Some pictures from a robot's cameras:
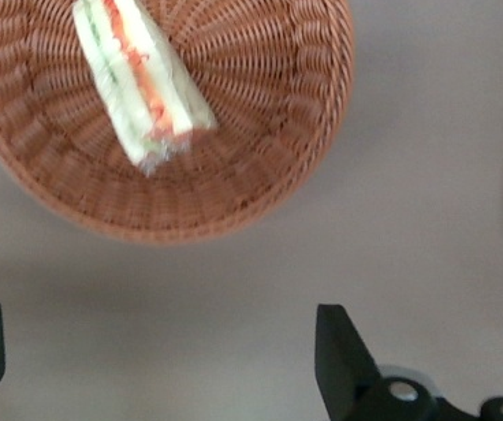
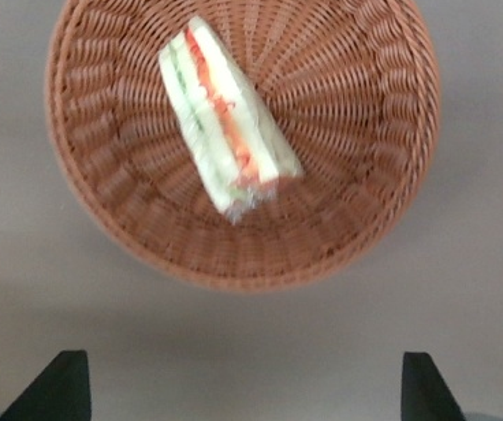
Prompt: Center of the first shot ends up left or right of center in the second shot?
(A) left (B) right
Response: B

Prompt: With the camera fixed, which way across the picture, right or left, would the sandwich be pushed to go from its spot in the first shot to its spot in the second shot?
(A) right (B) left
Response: A

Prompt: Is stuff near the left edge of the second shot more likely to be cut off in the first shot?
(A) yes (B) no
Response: A

